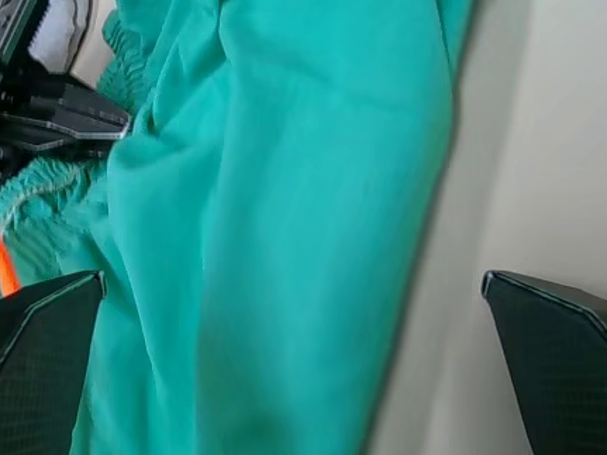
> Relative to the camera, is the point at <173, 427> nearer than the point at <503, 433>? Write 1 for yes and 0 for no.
0
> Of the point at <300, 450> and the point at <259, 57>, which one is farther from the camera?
point at <259, 57>
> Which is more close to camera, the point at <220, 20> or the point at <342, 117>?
point at <342, 117>
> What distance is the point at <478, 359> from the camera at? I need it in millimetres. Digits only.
107
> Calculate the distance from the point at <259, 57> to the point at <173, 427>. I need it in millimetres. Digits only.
100
